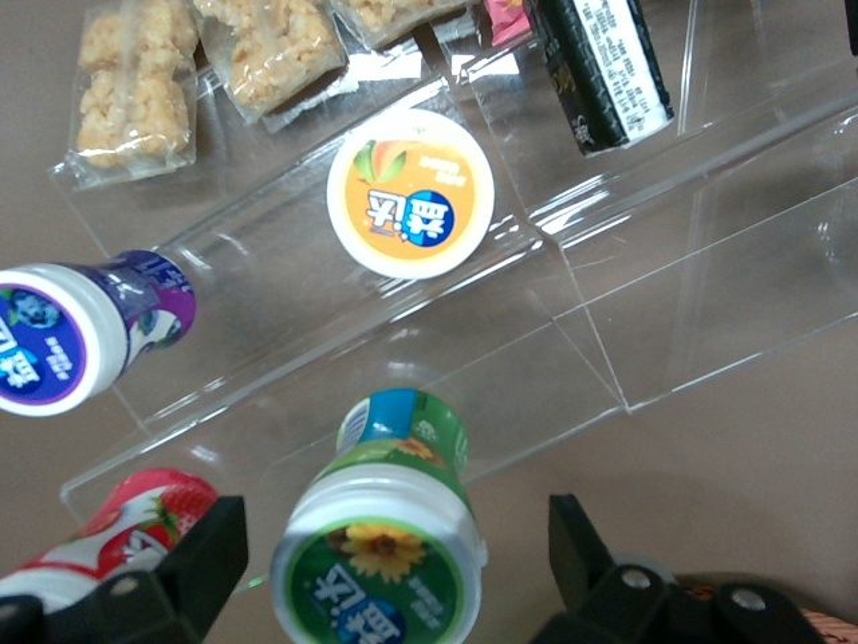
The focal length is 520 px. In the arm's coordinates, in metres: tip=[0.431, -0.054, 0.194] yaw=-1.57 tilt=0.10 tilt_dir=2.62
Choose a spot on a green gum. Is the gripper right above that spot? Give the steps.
Green gum: at (378, 573)
Going straight down, the gripper lands at: (402, 500)
Error right in the picture ≈ -0.003 m
Error up in the picture ≈ -0.003 m
Picture right, in the arm's axes = (cos(yaw), sin(yaw)) = (cos(-1.57), sin(-1.57)) = (0.001, -1.000)
Picture up, in the arm's axes = (-sin(yaw), cos(yaw)) = (1.000, 0.001)
Move = error right × picture right + error up × picture up = -0.003 × (0.001, -1.000) + (-0.003) × (1.000, 0.001) = (-0.003, 0.003) m
Goal = tip + move = (0.431, -0.054) + (-0.003, 0.003) = (0.428, -0.051) m
Length of the move = √((-0.003)² + 0.003²) = 0.004 m
Lined up (within 0.02 m)? 0.004 < 0.02, so yes
